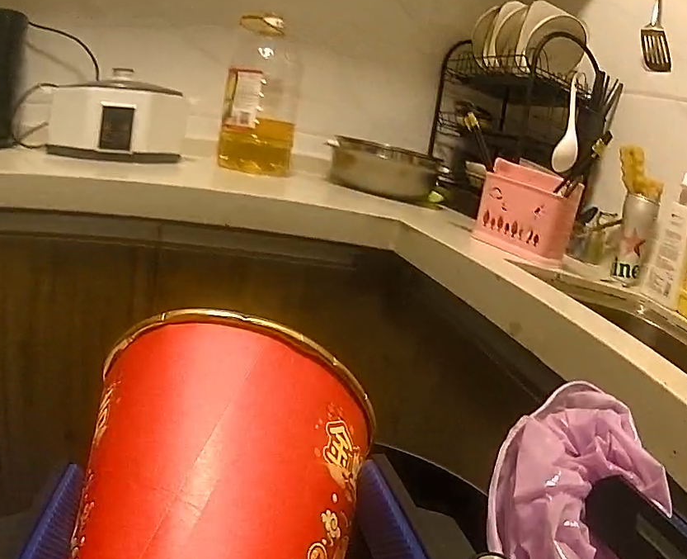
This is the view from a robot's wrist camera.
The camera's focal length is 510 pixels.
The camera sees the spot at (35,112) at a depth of 0.946 metres.
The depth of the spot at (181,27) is 1.067 metres.
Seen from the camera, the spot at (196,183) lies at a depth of 0.698 metres.
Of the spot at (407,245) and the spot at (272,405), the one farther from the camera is the spot at (407,245).
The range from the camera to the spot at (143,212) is 0.639 metres.
